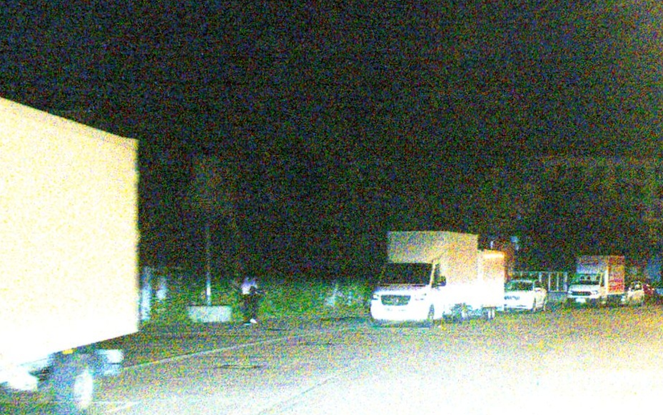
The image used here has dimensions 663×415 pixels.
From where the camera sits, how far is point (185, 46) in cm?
3958

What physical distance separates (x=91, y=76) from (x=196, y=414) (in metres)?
26.0

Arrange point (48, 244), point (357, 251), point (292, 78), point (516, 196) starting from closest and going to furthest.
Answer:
point (48, 244), point (292, 78), point (357, 251), point (516, 196)

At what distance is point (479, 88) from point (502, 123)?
2.49 metres

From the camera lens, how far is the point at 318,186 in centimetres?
4679

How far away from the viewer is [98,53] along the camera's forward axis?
38471 millimetres

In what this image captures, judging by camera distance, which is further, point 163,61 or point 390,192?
point 390,192

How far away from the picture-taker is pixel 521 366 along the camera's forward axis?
72.2ft

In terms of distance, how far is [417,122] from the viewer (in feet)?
162

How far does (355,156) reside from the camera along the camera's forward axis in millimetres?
42459

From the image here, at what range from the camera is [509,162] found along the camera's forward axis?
56.6 meters

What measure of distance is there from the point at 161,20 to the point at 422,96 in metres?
10.7

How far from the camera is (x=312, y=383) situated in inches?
709

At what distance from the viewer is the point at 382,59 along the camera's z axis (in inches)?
1724

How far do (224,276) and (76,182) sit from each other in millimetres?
28234

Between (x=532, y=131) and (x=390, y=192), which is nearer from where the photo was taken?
(x=390, y=192)

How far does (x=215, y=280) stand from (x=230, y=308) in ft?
4.00

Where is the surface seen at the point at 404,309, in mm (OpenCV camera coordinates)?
(2366, 3179, 37732)

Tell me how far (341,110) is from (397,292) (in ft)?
31.9

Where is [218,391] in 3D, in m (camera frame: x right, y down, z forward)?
(-1.63, 2.55, 17.02)

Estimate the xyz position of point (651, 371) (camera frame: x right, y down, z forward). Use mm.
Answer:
(6144, 3014, 21608)

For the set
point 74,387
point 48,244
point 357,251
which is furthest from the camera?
point 357,251

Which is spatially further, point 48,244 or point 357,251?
point 357,251
